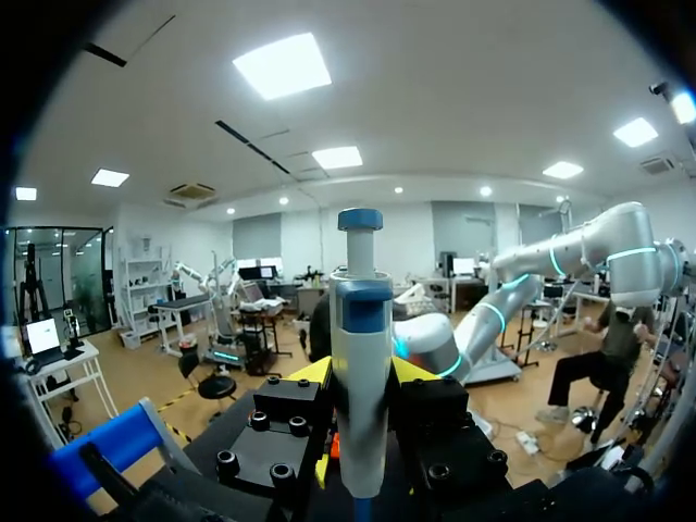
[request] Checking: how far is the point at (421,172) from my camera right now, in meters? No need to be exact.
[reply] Approx. 3.47 meters.
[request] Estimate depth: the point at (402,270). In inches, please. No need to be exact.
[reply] Approx. 208 inches.
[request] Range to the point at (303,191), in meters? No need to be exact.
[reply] Approx. 4.06 meters.
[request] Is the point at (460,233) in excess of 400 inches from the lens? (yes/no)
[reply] No.
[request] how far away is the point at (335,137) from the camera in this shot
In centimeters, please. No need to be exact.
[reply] Approx. 235 centimeters.
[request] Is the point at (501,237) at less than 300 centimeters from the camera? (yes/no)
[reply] No.
